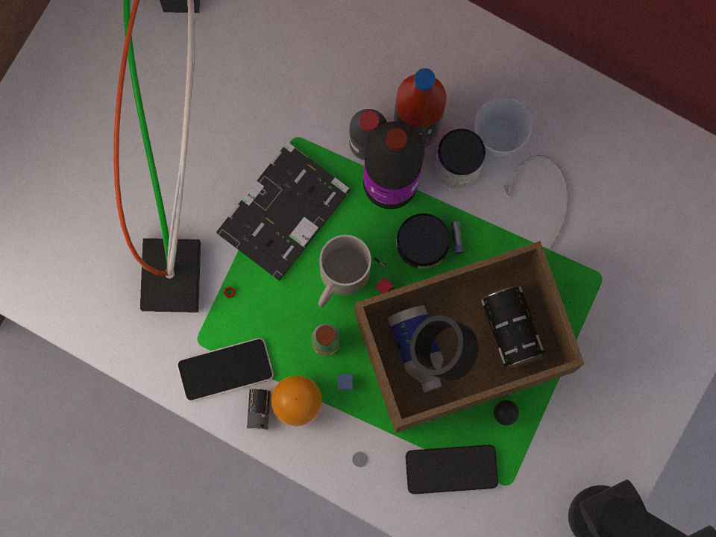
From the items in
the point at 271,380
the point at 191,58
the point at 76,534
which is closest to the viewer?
the point at 191,58

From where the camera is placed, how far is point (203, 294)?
2983mm

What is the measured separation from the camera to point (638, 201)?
118.68 inches

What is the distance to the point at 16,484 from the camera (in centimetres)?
385.6

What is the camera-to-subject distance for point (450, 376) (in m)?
2.845

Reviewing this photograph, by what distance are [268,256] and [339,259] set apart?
0.374 feet

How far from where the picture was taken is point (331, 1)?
10.044 feet

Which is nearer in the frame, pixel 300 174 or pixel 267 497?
pixel 300 174

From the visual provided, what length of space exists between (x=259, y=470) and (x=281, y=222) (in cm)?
100.6

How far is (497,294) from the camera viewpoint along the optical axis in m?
2.919

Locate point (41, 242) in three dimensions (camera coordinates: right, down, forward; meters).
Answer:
(-0.504, -0.042, 2.993)

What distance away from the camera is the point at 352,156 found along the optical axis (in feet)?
9.911

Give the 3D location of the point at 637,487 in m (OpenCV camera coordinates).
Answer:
(0.437, 0.343, 2.942)

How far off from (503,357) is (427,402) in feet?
0.458

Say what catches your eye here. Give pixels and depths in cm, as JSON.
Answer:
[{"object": "phone", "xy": [224, 369], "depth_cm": 295.5}, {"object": "battery", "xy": [456, 237], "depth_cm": 298.7}]

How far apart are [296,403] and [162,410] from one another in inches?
41.32

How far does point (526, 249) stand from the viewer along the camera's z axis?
2878 millimetres

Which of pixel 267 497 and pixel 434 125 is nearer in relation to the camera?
pixel 434 125
